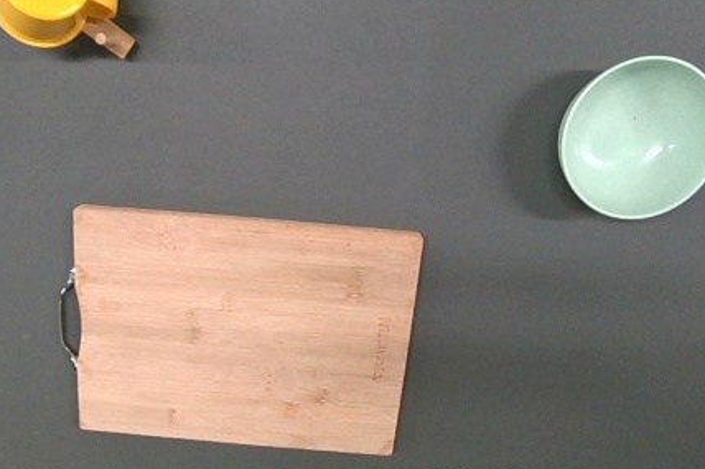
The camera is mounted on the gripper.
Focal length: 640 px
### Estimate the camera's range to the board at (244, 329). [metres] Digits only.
0.633

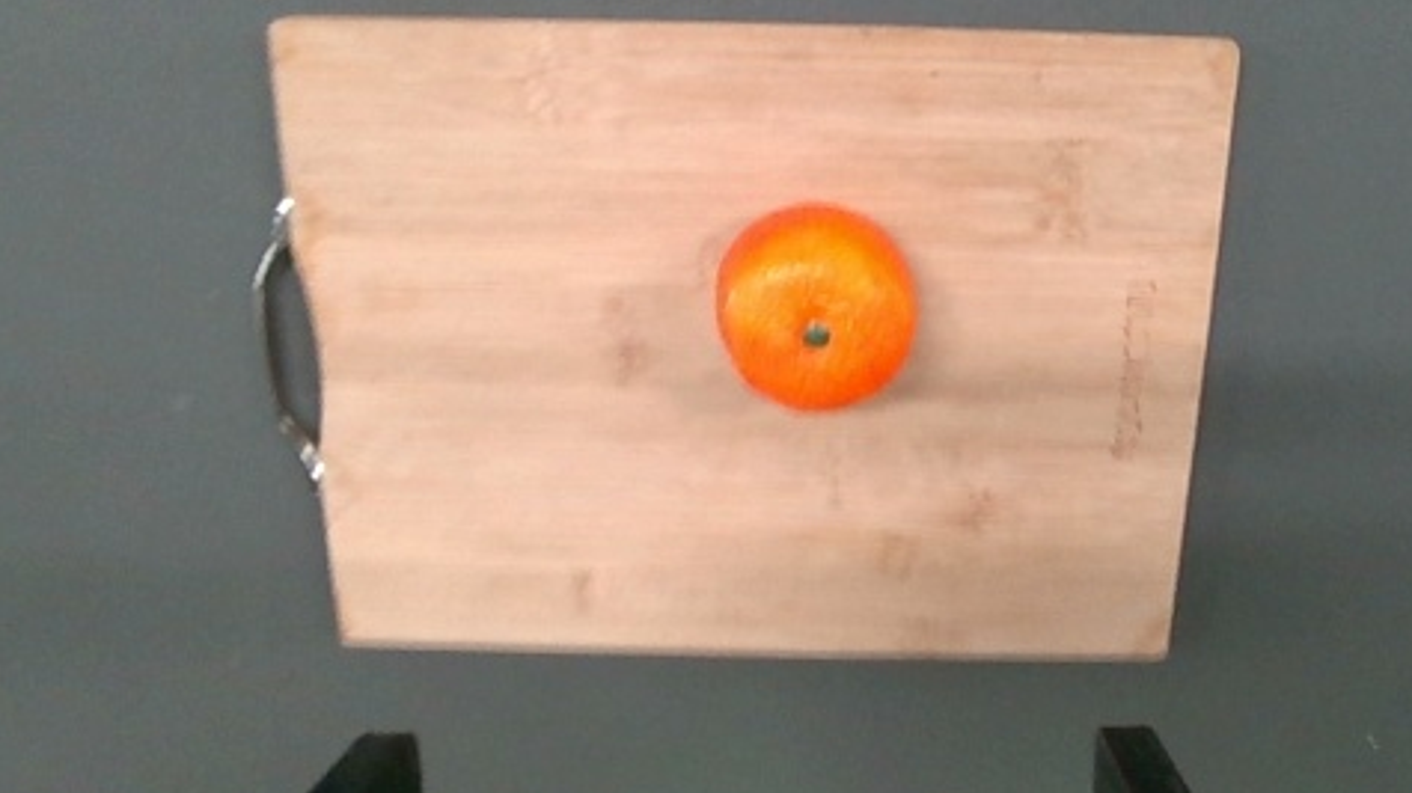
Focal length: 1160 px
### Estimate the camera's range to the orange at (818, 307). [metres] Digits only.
0.364

